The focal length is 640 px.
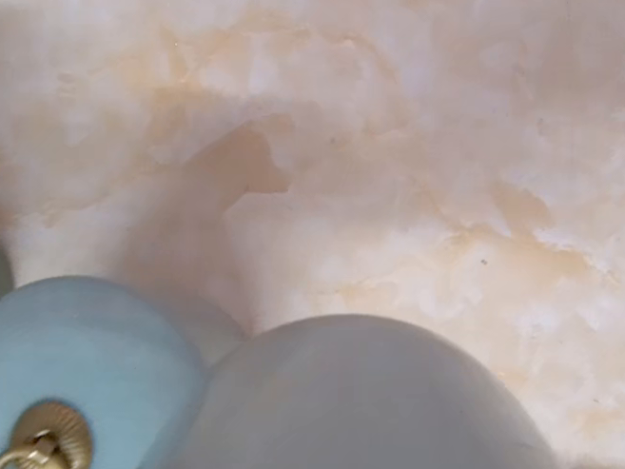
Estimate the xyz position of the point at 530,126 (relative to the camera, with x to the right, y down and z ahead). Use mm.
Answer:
(89, -39, 263)

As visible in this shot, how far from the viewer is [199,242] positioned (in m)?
0.267

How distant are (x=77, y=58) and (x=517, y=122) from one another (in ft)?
0.601

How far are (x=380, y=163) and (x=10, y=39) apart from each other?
0.162 metres

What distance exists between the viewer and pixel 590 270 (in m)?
0.252

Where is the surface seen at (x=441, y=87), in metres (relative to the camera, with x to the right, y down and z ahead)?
(0.054, -0.054, 0.268)

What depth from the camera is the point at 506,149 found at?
26.2cm

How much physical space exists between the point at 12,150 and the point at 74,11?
0.060m

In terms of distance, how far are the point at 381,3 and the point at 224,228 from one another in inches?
4.23

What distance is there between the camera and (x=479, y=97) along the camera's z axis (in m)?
0.266

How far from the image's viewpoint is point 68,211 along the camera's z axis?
27.3 cm

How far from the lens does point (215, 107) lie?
0.275m

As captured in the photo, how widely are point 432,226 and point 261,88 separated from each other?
0.088 m

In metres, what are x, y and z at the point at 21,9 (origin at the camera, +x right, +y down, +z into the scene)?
(-0.120, -0.085, 0.287)

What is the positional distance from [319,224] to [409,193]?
3.9 centimetres

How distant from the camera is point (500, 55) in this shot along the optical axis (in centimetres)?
26.8

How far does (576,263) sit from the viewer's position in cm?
25.3

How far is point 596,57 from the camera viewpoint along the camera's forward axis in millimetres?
265
